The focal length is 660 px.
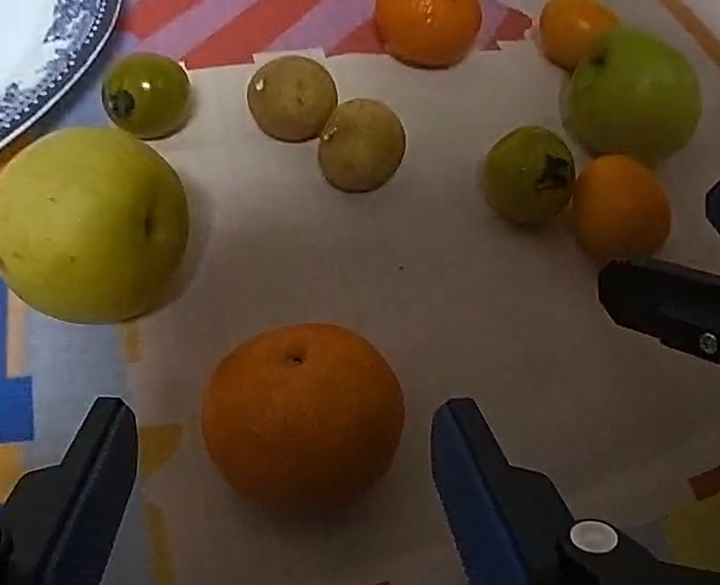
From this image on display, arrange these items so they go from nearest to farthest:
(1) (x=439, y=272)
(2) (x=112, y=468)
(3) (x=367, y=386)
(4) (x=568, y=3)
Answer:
(2) (x=112, y=468), (3) (x=367, y=386), (1) (x=439, y=272), (4) (x=568, y=3)

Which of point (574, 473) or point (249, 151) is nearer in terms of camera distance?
point (574, 473)

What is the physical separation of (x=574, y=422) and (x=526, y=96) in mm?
133

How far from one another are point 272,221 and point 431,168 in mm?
57

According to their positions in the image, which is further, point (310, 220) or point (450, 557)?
point (310, 220)

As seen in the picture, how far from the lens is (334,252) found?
0.616 ft

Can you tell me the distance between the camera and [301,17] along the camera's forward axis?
25.2 centimetres

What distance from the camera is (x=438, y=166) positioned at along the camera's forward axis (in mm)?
213

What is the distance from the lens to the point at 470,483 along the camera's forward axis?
0.314 ft

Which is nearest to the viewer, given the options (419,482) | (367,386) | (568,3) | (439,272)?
(367,386)

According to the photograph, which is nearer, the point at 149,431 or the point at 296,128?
the point at 149,431

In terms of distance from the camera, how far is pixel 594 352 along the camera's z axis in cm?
18.0

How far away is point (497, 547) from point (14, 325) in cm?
13.8

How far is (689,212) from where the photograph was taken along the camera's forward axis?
22.0 centimetres

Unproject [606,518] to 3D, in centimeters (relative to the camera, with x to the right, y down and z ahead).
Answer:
(6.4, 5.8, 15.3)

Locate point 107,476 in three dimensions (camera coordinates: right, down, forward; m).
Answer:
(-0.039, 0.029, 0.094)

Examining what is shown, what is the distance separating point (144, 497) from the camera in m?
0.142

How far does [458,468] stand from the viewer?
101 millimetres

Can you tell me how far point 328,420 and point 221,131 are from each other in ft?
0.398

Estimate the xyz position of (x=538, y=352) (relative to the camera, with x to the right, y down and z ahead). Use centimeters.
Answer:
(5.0, 1.7, 17.8)

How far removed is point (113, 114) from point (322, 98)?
0.066 m

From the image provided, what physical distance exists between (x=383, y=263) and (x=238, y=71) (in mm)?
97

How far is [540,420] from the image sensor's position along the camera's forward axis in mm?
166
